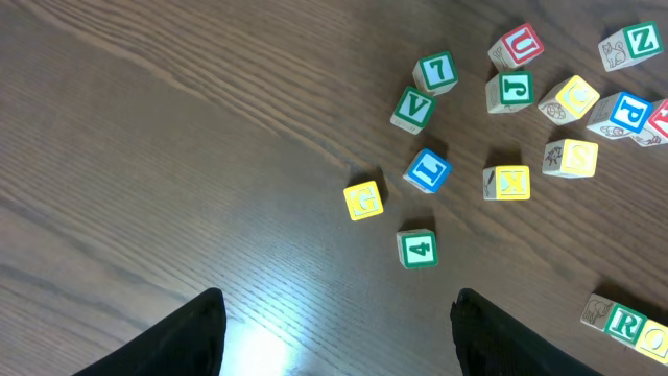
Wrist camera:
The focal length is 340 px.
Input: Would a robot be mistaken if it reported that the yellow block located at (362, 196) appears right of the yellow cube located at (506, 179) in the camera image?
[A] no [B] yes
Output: B
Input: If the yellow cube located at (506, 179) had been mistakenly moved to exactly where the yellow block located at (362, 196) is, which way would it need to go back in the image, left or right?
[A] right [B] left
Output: A
